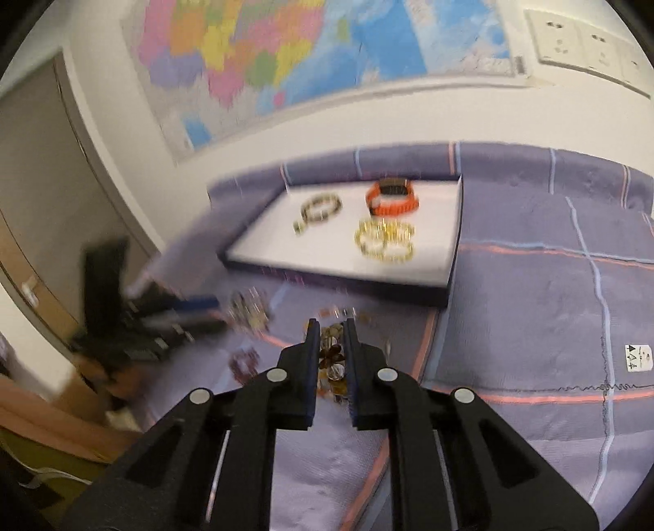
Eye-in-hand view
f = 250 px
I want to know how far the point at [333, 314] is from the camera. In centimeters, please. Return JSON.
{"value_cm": 22.8}
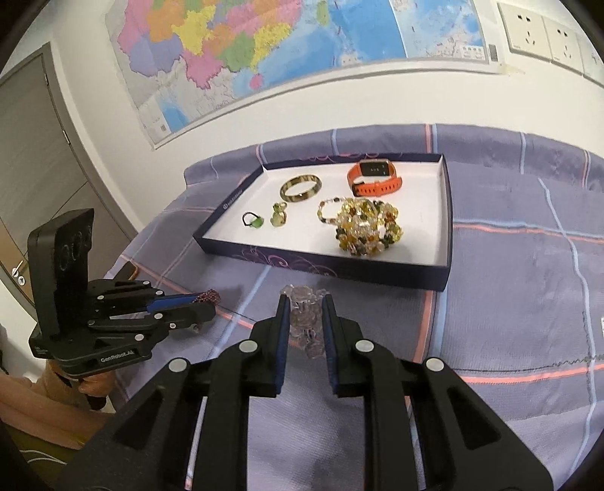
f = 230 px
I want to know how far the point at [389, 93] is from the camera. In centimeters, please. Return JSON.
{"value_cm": 29.8}
